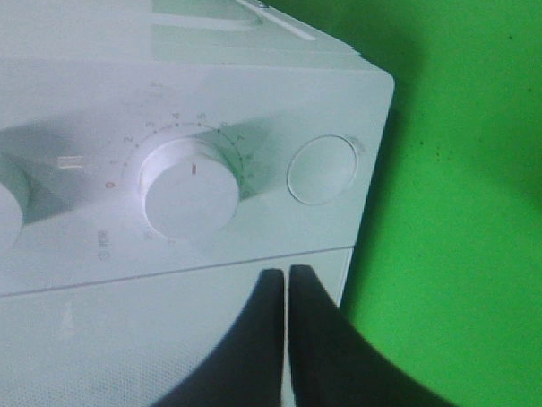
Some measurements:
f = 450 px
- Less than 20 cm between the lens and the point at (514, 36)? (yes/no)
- Yes
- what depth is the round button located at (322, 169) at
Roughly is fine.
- 19 cm
